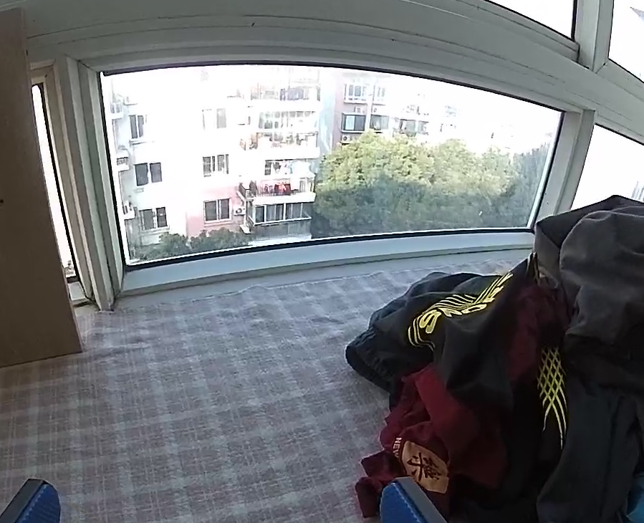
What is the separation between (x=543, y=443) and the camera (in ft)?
1.101

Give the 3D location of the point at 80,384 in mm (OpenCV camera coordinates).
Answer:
(-274, 134, 434)

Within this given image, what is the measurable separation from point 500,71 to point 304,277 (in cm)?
48.0

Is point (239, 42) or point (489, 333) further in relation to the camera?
point (239, 42)

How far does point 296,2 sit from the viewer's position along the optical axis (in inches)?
18.15

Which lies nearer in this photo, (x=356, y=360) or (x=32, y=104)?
(x=32, y=104)

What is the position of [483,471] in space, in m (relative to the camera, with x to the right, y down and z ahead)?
(0.148, 0.168, 0.333)

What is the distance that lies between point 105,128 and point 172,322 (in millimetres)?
271

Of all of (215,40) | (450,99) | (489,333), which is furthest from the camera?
(450,99)

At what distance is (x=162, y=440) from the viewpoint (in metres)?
0.391

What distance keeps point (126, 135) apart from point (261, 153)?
0.625 ft

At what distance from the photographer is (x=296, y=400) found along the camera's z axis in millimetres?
466

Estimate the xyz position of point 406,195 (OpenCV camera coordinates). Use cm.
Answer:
(15.1, -11.9, 77.0)

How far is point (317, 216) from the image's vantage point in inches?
28.24

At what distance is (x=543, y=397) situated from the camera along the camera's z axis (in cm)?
36.3

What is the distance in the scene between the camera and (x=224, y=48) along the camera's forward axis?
474mm

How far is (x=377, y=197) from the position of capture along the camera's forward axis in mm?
746

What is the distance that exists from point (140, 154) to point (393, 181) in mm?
408

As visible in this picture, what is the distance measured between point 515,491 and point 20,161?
573 mm

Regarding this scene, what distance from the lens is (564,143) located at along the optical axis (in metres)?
0.836

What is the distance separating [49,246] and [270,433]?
31.6 cm

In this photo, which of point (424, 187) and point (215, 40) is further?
point (424, 187)

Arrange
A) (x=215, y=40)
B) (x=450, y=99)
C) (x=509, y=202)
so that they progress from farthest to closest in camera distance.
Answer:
(x=509, y=202), (x=450, y=99), (x=215, y=40)
